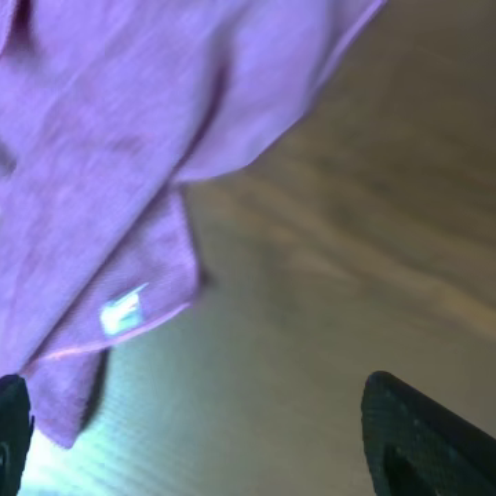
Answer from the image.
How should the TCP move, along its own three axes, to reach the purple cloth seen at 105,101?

left by 4.8 cm, up by 4.1 cm, forward by 18.7 cm

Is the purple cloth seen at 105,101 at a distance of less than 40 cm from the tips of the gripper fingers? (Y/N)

Y

